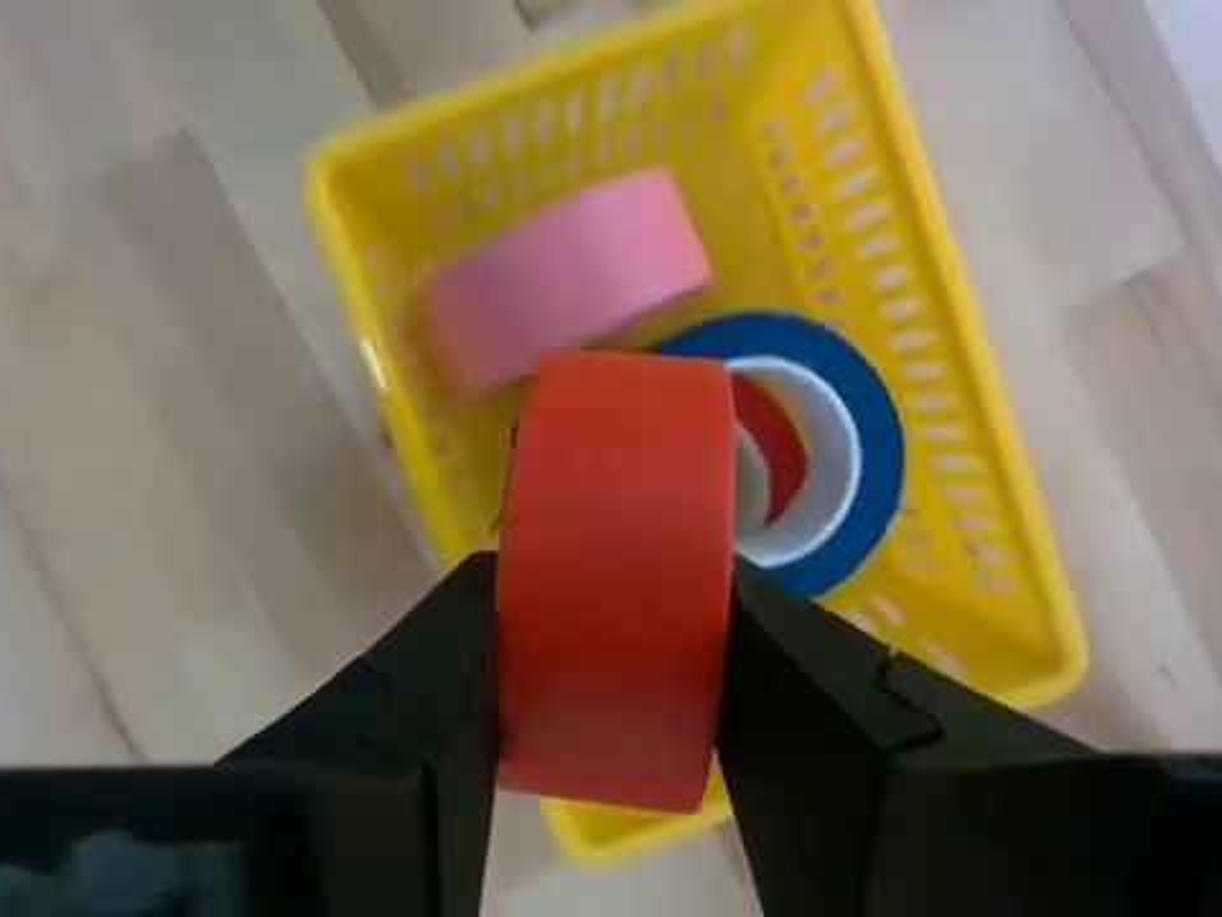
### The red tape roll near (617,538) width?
24mm.

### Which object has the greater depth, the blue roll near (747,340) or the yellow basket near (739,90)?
The yellow basket.

